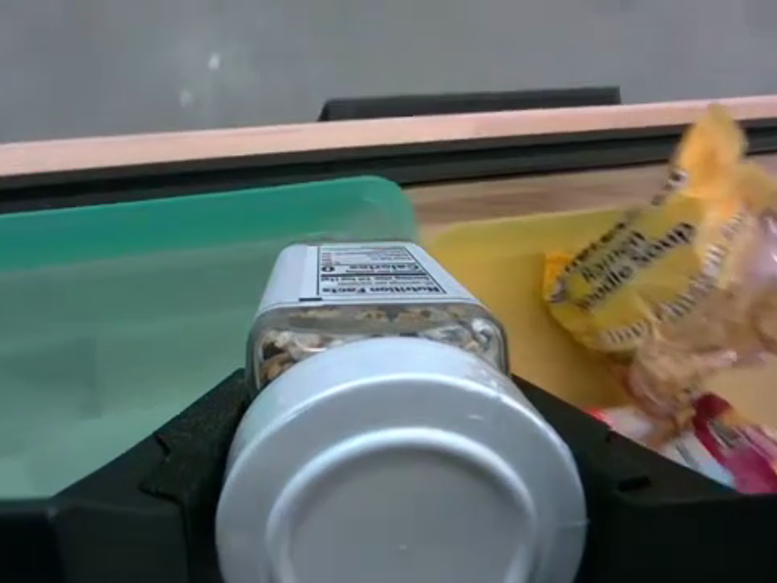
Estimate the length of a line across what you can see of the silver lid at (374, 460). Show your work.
Actual size ≈ 4.0 cm
Endpoints: (229, 460), (572, 460)
Size in pixels = 572 - 229 = 343 px
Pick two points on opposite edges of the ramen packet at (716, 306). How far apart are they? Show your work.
Actual size ≈ 8.7 cm
Endpoints: (636, 209), (760, 360)
Size in pixels = sqrt((760 - 636)^2 + (360 - 209)^2) = 195 px
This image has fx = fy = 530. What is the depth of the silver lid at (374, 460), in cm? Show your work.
Depth = focal length * actual size / size in pixels = 530 * 4.0 / 343 = 6.2 cm
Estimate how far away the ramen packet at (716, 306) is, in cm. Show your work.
Depth = focal length * actual size / size in pixels = 530 * 8.7 / 195 = 23.6 cm
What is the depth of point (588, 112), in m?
0.32
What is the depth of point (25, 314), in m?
0.25
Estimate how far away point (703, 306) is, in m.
0.24
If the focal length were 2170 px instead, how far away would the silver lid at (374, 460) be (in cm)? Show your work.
Depth = focal length * actual size / size in pixels = 2170 * 4.0 / 343 = 25.3 cm
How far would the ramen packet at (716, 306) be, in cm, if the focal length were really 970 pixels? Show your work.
Depth = focal length * actual size / size in pixels = 970 * 8.7 / 195 = 43.3 cm
